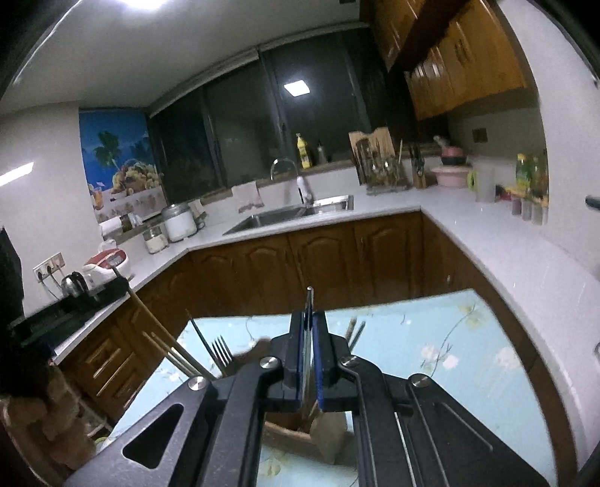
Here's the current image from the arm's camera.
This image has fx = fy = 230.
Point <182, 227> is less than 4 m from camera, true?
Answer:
yes
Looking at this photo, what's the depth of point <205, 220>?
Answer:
1.94 m
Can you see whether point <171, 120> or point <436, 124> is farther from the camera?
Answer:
point <171, 120>
